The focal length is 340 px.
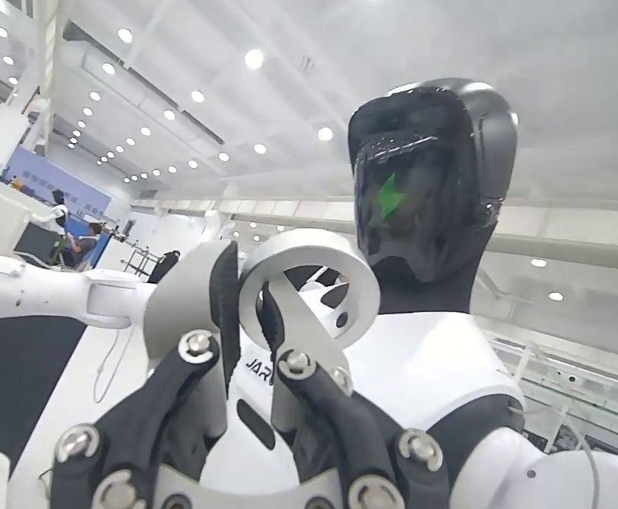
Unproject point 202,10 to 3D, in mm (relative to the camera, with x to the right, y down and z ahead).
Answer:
(-1583, -3689, 4992)

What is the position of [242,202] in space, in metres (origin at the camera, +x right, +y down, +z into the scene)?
(-1.603, -1.263, 8.209)

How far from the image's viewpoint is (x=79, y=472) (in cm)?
5.6

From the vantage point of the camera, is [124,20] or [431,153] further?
[124,20]

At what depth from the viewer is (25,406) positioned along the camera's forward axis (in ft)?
3.286

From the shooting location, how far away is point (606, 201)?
565.5 centimetres

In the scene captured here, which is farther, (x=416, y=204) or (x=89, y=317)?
(x=89, y=317)

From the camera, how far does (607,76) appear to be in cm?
420.3

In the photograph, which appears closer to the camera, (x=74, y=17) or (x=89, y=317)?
(x=89, y=317)

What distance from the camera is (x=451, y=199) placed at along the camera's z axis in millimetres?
385

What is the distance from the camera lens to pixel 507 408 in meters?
0.313

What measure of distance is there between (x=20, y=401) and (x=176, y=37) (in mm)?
6336

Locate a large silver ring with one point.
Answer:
(309,250)

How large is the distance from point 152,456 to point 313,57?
19.475ft

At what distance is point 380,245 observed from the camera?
43.2 cm

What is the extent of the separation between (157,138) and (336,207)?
453.4 cm

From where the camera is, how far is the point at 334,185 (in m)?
7.346

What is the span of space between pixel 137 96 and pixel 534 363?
33.125ft
